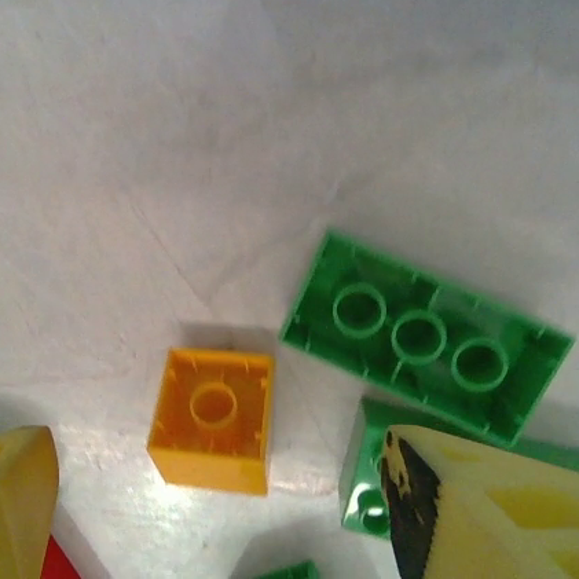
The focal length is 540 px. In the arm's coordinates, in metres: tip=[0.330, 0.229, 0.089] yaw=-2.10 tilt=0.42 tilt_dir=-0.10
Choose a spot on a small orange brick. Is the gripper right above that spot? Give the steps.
Small orange brick: pixel (213, 418)
Going straight down, the gripper lands at: (257, 352)
Error right in the picture ≈ -0.011 m
Error up in the picture ≈ -0.017 m
Picture right, in the arm's axes = (cos(yaw), sin(yaw)) = (cos(-2.10), sin(-2.10)) = (-0.505, -0.863)
Picture up, in the arm's axes = (-sin(yaw), cos(yaw)) = (0.863, -0.505)
Move = error right · picture right + error up · picture up = -0.011 · (-0.505, -0.863) + (-0.017) · (0.863, -0.505) = (-0.009, 0.018) m
Target = tip + move = (0.330, 0.229) + (-0.009, 0.018) = (0.321, 0.247) m
Distance to move = √((-0.009)² + 0.018²) = 0.02012 m
Lined up (within 0.02 m)? 0.02012 ≥ 0.02, so no
